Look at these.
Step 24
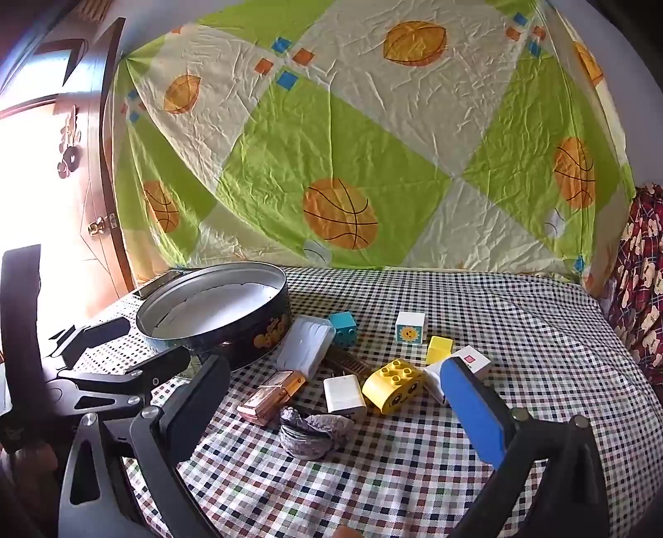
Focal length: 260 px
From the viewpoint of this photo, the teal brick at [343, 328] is 33 centimetres away.
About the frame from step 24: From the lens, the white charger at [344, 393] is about 24 centimetres away.
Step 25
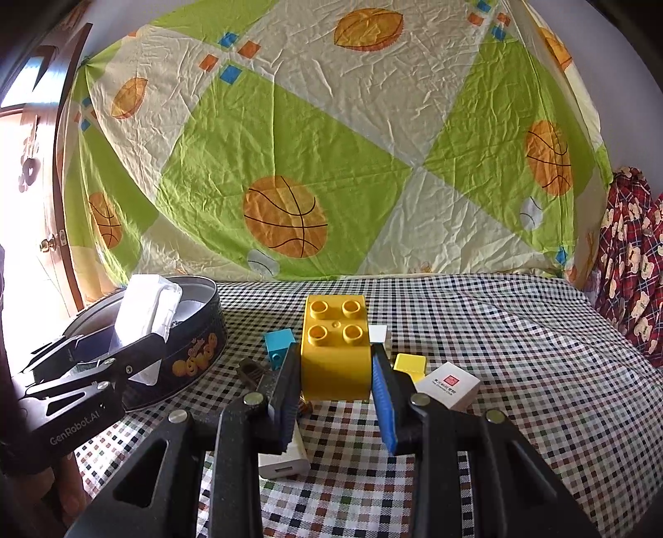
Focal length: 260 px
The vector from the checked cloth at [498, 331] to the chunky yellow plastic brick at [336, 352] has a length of 28 centimetres.
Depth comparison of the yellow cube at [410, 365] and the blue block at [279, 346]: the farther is the blue block.
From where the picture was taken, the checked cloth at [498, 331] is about 29 centimetres away.
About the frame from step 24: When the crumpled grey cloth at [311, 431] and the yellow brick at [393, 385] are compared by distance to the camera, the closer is the crumpled grey cloth.
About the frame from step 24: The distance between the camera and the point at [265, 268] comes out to 48 centimetres.
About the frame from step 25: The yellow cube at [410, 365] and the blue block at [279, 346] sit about 13 centimetres from each other.
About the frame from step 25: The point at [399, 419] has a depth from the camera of 7 centimetres.
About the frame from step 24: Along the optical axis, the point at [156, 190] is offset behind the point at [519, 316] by 21 centimetres.
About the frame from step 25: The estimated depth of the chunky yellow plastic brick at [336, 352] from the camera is 11 centimetres.
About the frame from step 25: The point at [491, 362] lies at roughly 24 centimetres from the camera.
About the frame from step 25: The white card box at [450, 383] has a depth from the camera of 19 centimetres.
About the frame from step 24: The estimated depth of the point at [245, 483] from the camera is 16 centimetres.
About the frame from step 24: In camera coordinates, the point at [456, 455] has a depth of 18 centimetres.
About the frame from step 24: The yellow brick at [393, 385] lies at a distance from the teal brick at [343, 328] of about 12 centimetres.
